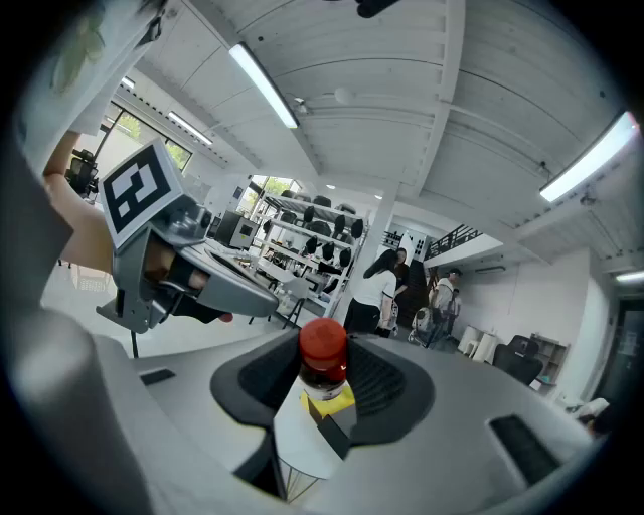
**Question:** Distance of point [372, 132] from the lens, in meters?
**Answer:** 1.637

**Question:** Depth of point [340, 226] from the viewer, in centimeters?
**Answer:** 203.9

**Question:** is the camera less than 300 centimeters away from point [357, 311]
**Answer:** yep

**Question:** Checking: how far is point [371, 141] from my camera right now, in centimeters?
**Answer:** 179.5

